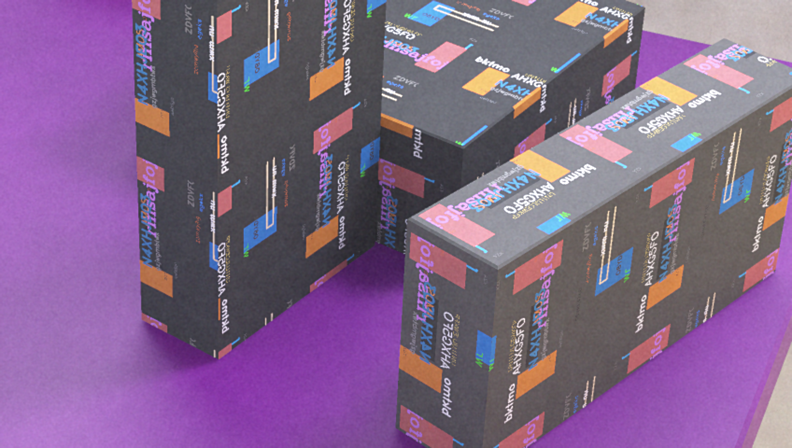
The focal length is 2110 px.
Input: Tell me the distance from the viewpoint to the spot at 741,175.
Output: Around 778 mm.
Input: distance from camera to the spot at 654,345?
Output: Around 783 mm.
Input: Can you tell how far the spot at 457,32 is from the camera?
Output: Around 864 mm.
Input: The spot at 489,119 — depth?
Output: Around 809 mm.
